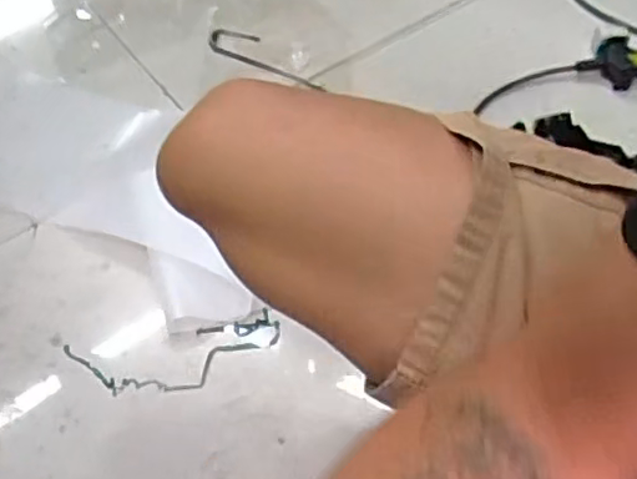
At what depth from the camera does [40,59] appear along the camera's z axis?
97.2cm

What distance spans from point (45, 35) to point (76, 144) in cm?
24.6

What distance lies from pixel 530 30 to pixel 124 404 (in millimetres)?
720

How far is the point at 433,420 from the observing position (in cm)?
29.0

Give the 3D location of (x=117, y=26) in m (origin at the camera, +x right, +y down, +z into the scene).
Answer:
(-0.290, -0.308, 1.015)

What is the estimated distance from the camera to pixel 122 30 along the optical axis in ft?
3.332

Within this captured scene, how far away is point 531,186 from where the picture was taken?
41.7 centimetres

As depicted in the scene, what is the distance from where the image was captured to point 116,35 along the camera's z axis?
1.012 m

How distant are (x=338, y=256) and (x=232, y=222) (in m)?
0.075

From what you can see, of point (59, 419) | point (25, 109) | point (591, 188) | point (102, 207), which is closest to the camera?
point (591, 188)

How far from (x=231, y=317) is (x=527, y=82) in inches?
19.61

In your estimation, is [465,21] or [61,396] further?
[465,21]

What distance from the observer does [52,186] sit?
0.847 m

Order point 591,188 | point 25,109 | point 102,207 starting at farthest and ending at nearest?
point 25,109, point 102,207, point 591,188

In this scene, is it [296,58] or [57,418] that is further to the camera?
[296,58]

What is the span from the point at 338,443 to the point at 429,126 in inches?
13.86

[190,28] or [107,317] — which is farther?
[190,28]

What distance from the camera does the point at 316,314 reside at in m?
0.444

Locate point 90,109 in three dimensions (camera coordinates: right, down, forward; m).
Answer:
(-0.299, -0.171, 0.919)

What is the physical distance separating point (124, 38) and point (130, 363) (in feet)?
1.673

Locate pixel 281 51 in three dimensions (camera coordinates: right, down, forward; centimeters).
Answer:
(-5.3, -25.9, 99.8)

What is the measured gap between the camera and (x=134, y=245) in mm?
768

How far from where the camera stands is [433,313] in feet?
1.342
